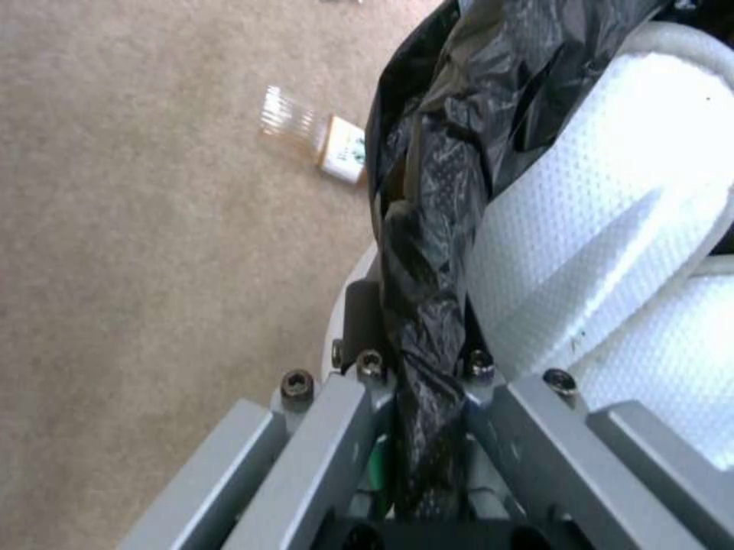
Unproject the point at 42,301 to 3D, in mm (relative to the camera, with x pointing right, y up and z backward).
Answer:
(-279, -18, -319)

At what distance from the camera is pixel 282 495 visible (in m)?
0.064

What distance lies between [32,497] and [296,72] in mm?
423

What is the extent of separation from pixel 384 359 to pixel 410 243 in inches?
0.97

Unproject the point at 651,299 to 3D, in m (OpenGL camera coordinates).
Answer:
(0.107, -0.007, -0.138)

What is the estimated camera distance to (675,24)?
0.397 feet

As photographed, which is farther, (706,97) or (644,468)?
(706,97)

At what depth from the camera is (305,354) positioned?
390mm

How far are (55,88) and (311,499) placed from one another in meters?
0.464

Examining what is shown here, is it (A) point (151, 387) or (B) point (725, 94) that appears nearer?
(B) point (725, 94)

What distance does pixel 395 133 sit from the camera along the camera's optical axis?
13.1cm

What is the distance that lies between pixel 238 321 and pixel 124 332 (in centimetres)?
10.0

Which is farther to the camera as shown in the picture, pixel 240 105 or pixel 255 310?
pixel 240 105

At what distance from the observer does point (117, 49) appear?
0.409 metres

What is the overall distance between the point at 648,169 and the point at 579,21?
5.3cm

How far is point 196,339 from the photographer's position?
14.02 inches

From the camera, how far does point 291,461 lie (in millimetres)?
70

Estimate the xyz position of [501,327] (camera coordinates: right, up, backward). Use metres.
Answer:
(0.056, -0.017, -0.152)

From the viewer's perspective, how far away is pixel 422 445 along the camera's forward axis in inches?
3.46

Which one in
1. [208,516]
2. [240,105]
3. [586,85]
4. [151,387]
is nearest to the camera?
[208,516]

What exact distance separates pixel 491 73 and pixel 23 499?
38.0 cm

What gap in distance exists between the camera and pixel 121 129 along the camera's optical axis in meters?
0.385

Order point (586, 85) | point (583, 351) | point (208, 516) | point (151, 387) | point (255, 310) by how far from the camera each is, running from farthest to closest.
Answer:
point (255, 310)
point (151, 387)
point (583, 351)
point (586, 85)
point (208, 516)
